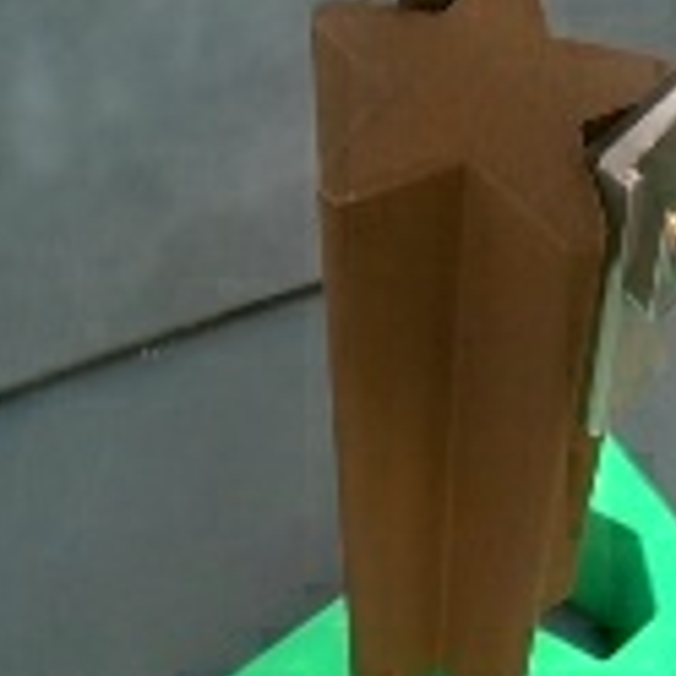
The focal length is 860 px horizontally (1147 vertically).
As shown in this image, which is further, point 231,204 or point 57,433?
point 231,204

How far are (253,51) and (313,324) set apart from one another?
102 millimetres

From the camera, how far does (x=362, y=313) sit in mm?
129

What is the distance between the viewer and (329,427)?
403 mm

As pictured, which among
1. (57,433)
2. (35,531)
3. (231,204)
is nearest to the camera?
(35,531)

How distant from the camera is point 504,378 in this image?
0.133 m

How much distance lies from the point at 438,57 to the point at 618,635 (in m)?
0.253

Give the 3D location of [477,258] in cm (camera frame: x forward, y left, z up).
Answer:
(12.8, -2.1, 0.9)

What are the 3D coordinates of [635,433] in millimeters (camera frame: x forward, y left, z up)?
(402, -145, -34)

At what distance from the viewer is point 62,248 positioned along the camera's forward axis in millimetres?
414

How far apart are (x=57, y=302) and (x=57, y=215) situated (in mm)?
29

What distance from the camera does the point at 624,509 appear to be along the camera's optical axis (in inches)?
12.47

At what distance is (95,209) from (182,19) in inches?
3.05

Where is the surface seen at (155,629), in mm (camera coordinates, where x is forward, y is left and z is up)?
(345, 72, -87)

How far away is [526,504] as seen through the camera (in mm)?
140

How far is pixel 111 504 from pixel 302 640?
126 mm

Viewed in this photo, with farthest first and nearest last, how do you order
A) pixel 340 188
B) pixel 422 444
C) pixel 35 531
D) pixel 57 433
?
pixel 57 433, pixel 35 531, pixel 422 444, pixel 340 188

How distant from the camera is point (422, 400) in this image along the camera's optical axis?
143 mm

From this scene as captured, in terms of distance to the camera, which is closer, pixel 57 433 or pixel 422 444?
pixel 422 444

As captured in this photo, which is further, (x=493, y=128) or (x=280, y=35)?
(x=280, y=35)

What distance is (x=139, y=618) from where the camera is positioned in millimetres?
349

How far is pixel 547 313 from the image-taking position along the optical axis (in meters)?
0.121

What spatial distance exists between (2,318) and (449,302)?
31.9cm
